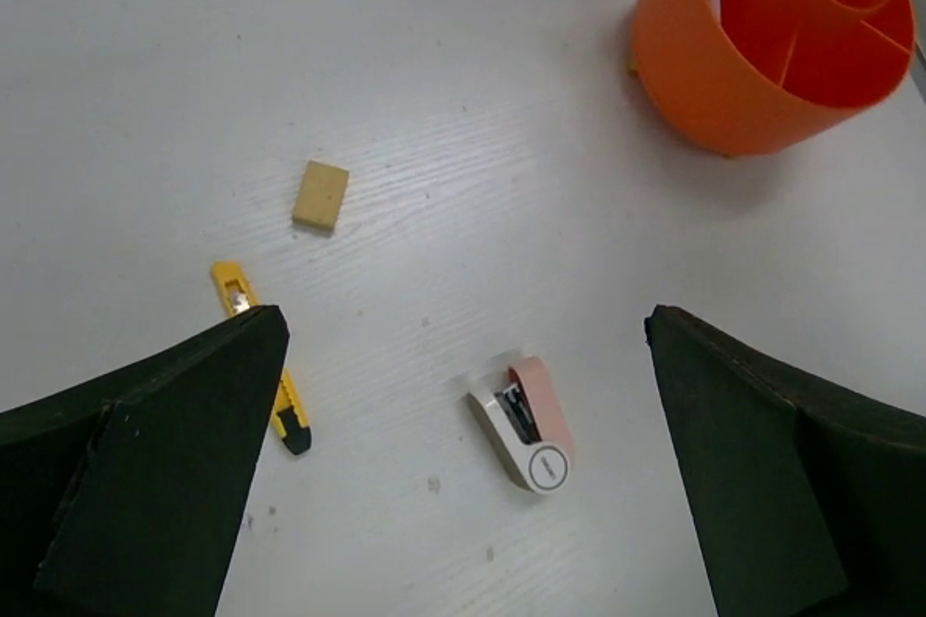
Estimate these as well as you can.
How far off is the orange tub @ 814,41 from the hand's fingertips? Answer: 29.3 cm
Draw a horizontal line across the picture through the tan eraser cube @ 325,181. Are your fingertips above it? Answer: no
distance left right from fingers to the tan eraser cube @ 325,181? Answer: left 8.1 cm
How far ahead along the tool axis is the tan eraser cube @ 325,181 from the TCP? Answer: 14.9 cm
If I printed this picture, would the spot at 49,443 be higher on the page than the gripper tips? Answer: no
